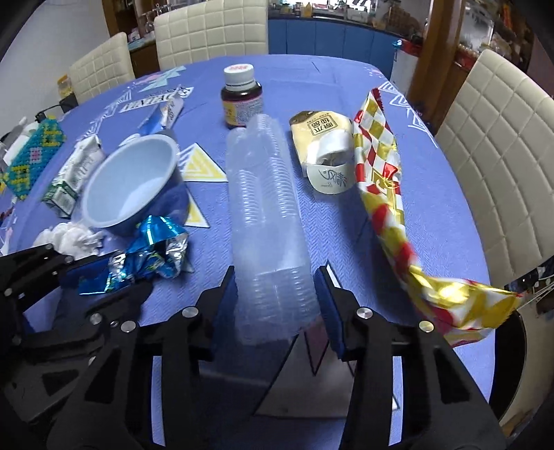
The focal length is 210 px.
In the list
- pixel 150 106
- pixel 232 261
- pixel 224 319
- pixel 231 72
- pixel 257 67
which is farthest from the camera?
pixel 257 67

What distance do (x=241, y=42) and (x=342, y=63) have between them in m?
0.348

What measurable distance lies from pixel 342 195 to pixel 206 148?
14.2cm

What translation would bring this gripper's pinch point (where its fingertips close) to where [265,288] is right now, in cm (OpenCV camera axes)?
(-0.7, -0.1, -1.9)

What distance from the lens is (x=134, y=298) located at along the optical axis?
0.351 feet

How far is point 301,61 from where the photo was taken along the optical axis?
14.27 inches

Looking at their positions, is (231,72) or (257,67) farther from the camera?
(257,67)

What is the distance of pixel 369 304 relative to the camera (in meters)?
0.120

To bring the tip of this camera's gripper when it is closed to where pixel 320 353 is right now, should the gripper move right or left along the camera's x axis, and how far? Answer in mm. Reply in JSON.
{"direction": "right", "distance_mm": 25}

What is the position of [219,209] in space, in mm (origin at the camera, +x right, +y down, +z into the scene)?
(-44, -10, 163)

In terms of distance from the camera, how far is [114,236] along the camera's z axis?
152 mm

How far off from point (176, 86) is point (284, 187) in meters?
0.370

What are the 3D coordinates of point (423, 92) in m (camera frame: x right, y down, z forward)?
(1.246, -1.096, 1.226)

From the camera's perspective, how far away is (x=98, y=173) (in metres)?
0.125

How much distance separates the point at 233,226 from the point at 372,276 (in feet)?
0.321

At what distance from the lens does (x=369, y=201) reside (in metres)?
0.113

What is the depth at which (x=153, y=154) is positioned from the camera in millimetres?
150

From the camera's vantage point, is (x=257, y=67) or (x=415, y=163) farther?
(x=257, y=67)

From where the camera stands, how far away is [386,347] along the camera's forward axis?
5.6 cm

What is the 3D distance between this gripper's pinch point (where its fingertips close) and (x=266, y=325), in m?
0.031

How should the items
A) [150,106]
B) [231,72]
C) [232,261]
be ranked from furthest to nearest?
[150,106]
[231,72]
[232,261]

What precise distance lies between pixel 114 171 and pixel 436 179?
30.9 cm

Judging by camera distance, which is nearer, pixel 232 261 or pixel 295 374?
pixel 295 374

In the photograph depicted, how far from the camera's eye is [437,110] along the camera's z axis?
1.122 metres

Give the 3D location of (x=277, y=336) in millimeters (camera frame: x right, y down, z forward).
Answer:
(1, 65, 109)

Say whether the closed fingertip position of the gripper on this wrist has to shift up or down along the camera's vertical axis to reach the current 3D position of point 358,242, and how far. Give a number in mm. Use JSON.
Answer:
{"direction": "up", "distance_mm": 22}

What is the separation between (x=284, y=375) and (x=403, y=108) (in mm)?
362
